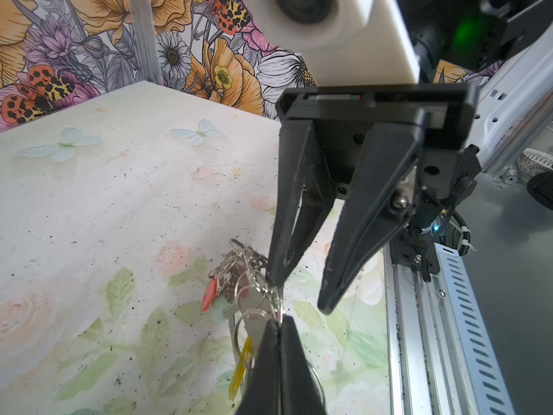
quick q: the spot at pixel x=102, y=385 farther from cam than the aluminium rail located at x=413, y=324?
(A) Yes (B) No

(B) No

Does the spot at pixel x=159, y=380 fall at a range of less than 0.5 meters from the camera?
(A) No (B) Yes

(B) Yes

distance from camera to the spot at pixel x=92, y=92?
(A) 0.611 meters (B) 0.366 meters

(A) 0.611 meters

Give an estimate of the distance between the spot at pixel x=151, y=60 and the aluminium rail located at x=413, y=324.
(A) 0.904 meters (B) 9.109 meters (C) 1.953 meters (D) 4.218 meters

(A) 0.904 meters

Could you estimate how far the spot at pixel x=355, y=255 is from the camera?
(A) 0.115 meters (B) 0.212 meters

(A) 0.115 meters

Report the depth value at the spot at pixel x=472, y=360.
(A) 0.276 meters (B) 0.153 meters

(A) 0.276 meters

